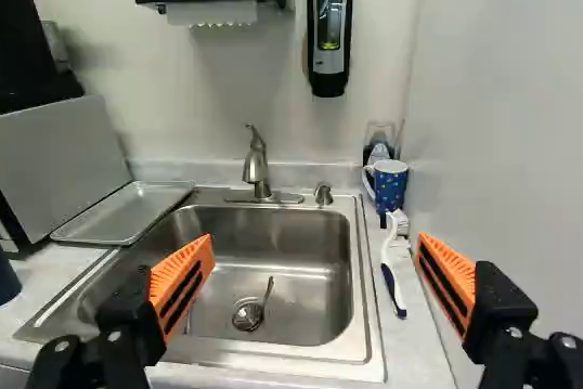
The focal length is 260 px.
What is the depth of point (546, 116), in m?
0.22
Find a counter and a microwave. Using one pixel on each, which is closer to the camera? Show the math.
Counter: at (423, 367), depth ~ 38.0 cm
Microwave: at (52, 159), depth ~ 63.8 cm
Depths: 38.0 < 63.8
Answer: counter
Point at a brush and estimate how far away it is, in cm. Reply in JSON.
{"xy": [387, 249], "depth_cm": 57.8}
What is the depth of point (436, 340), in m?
0.41
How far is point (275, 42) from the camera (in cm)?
72.8
